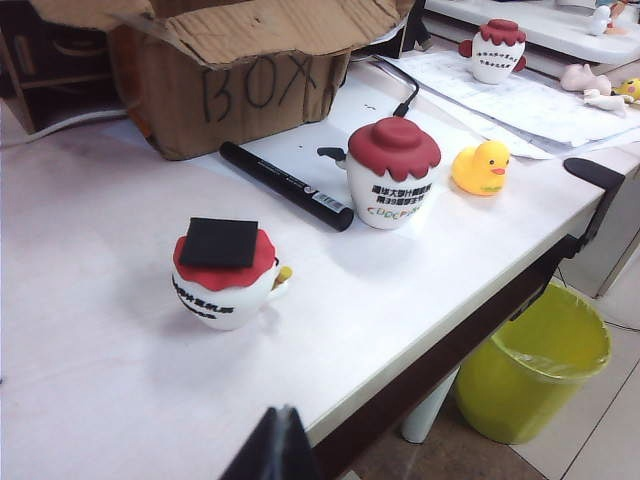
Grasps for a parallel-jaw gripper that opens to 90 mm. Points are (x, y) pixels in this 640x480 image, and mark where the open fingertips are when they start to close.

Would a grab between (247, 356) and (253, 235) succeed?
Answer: Yes

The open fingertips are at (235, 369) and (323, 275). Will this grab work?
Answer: No

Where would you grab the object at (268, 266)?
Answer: [[148, 300], [310, 264]]

